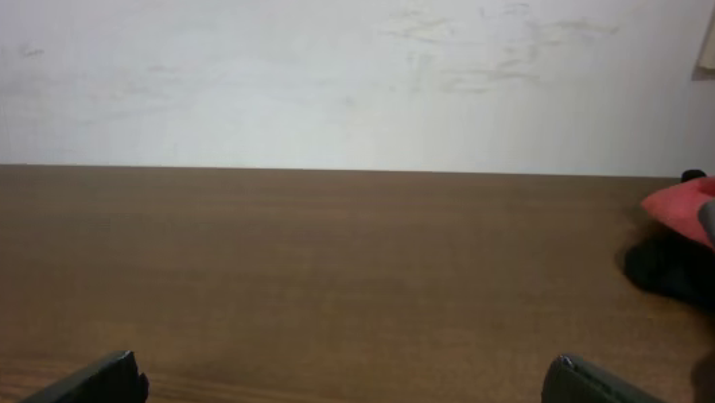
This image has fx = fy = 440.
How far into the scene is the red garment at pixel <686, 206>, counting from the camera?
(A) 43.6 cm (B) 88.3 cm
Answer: A
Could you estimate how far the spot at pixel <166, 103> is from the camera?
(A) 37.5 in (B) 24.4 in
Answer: B
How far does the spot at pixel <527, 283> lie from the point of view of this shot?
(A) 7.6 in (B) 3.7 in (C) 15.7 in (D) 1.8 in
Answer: C
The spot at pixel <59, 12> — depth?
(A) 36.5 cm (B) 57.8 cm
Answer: B
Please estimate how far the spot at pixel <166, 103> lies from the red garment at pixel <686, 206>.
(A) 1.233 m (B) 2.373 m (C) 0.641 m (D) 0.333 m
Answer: C
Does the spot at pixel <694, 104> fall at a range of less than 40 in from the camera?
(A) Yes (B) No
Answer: A
